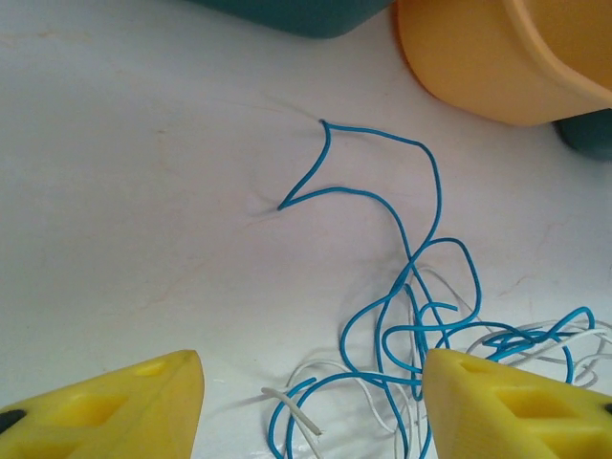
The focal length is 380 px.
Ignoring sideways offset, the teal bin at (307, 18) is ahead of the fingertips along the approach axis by 3.7 inches.
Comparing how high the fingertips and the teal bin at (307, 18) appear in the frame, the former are lower.
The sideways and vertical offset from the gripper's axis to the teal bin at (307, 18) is 0.1 inches left and 3.2 inches up.
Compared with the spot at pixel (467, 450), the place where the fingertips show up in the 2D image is higher.
